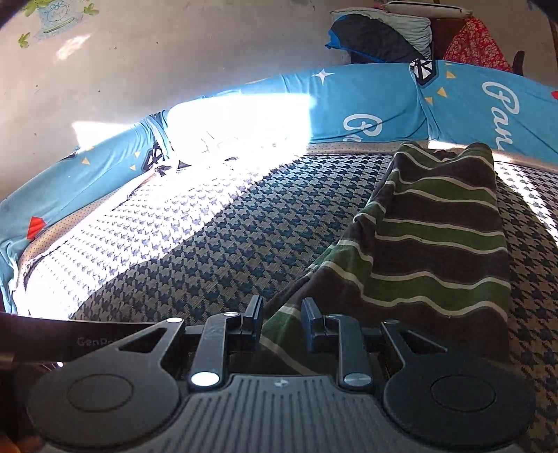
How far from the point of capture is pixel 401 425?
0.039m

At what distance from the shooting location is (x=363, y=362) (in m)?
0.063

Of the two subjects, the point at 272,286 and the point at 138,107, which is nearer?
the point at 272,286

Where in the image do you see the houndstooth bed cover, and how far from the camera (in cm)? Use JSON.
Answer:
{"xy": [226, 251], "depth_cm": 29.4}

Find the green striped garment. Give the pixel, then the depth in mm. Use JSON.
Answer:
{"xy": [439, 244], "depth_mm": 208}

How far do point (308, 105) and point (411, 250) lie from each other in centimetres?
40.1

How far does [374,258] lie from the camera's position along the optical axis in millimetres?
223

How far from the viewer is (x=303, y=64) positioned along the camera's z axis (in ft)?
3.833

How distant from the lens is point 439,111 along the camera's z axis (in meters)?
0.367

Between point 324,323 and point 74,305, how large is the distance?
1.099 feet

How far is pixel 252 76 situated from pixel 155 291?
1.104m

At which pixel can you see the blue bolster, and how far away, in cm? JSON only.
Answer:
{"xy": [366, 104], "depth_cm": 43.6}

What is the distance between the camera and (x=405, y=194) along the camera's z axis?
271 mm

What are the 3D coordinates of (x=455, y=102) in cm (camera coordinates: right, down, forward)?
(32.3, -25.7, 34.7)

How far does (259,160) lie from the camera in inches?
20.32

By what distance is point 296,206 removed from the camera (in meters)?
0.341

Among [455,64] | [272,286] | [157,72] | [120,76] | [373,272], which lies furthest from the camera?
[157,72]

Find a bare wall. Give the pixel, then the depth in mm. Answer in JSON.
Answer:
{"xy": [174, 52], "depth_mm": 740}

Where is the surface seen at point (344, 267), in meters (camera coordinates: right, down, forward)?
(0.051, 0.020, 0.201)

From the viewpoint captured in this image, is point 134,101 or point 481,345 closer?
point 481,345

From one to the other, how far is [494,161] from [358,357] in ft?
1.528
